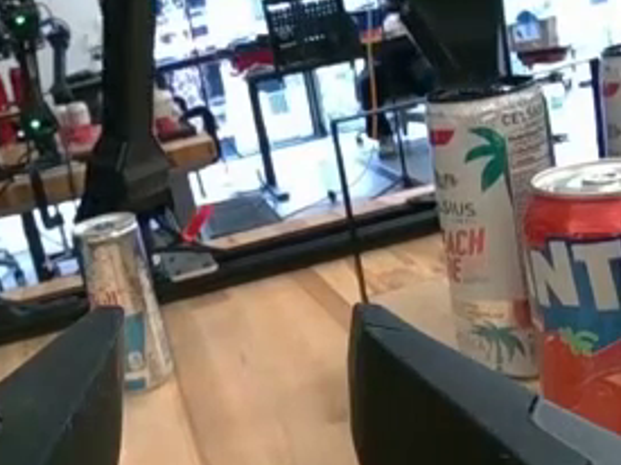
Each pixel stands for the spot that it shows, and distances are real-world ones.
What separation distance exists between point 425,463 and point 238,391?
0.461 m

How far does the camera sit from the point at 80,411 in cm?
7.0

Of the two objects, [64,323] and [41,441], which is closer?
[41,441]

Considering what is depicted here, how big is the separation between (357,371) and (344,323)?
1.688ft

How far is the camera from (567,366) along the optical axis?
1.009ft

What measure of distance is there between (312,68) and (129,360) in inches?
118.88

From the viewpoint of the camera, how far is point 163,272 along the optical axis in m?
0.757

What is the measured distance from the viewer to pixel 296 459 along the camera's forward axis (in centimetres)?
45.0

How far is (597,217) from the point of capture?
11.27 inches

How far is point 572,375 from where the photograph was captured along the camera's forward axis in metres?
0.306

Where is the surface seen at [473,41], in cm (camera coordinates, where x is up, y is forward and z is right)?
(10.1, 40.7, 8.3)

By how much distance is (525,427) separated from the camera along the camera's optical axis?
3.01 inches

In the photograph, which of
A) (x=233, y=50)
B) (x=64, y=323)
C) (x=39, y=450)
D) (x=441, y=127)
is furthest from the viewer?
(x=233, y=50)

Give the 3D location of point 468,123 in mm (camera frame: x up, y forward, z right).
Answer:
(49, 347, 69)

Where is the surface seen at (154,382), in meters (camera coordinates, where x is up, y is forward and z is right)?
(-0.118, 0.565, -0.123)

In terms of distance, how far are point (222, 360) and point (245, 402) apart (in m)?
0.075

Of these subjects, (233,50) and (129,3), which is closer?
(129,3)

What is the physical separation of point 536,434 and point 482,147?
284 mm

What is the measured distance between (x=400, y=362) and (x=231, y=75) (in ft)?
11.299

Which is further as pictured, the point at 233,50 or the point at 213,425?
the point at 233,50

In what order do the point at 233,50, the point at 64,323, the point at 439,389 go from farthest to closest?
1. the point at 233,50
2. the point at 64,323
3. the point at 439,389

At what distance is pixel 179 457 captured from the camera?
46.7 cm

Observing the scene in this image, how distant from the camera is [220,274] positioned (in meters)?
0.752
